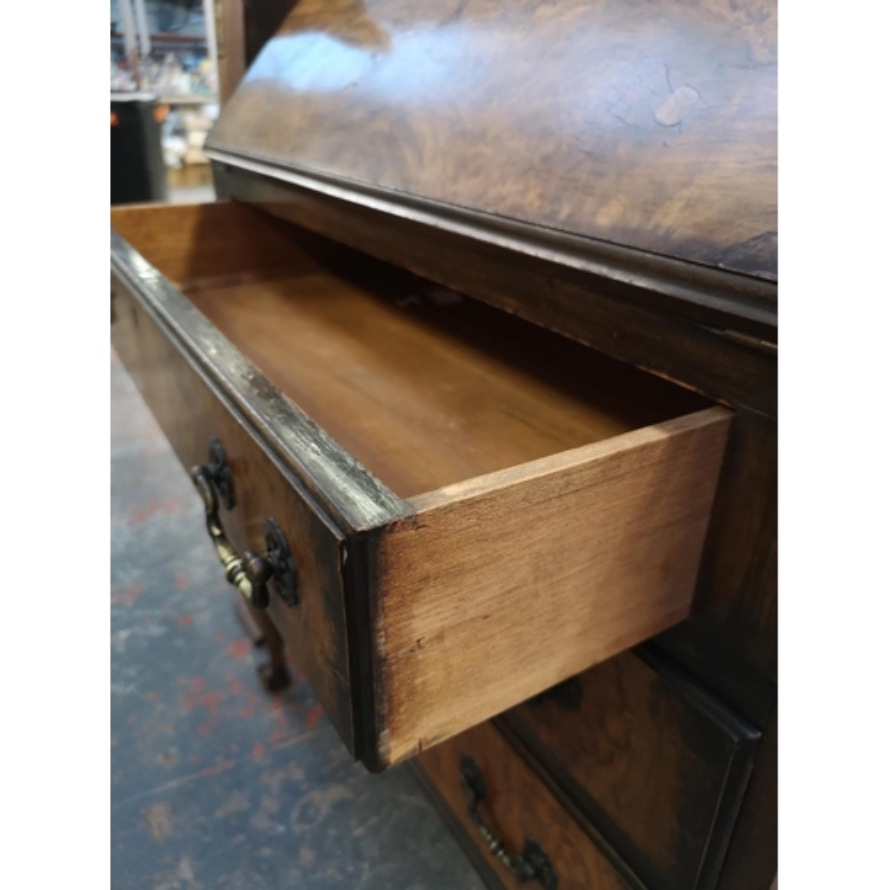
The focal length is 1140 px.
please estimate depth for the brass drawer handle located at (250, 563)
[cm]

From the lens, the brass drawer handle located at (250, 563) is about 66.4 cm away.

